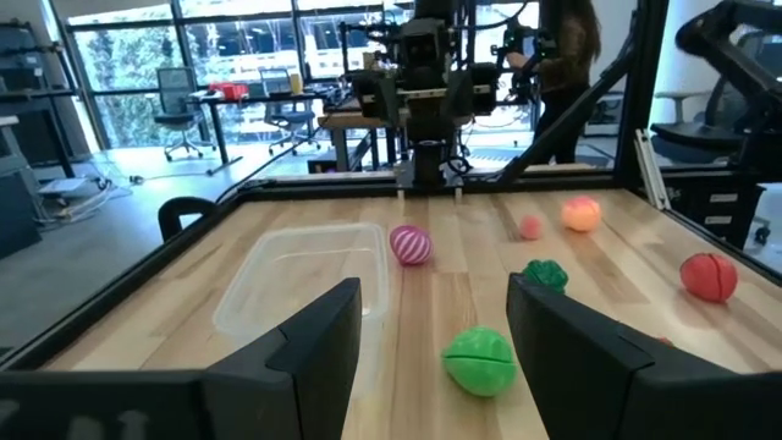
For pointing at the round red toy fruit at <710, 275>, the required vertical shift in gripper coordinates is down.
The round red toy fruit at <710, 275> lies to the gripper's right.
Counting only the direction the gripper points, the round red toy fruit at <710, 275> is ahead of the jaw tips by 25.4 centimeters.
